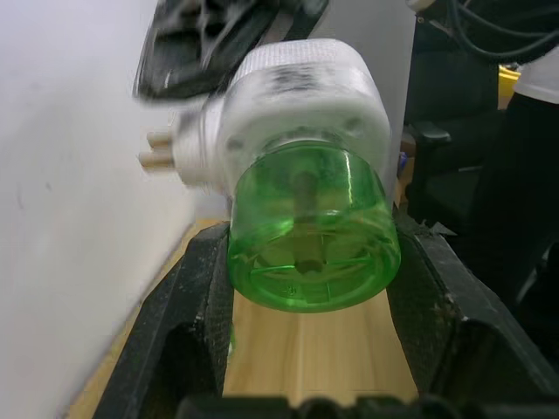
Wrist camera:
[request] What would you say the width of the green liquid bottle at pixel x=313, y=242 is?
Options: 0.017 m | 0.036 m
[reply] 0.036 m
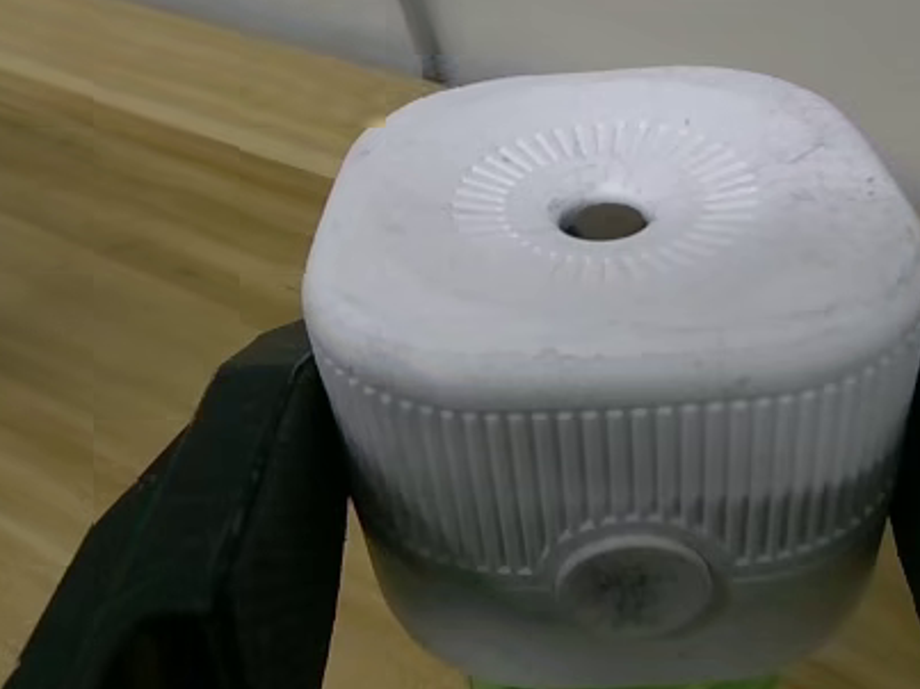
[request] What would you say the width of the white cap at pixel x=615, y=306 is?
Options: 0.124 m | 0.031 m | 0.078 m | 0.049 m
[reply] 0.049 m
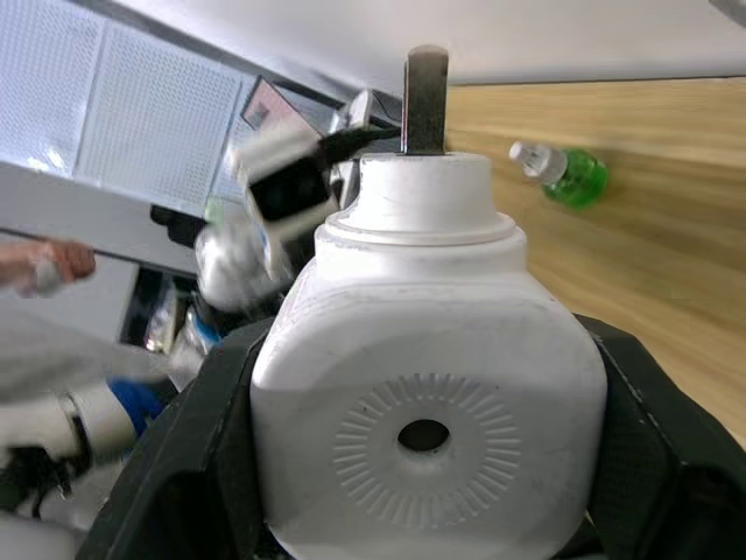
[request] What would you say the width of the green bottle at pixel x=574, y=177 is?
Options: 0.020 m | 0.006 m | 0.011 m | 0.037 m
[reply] 0.037 m
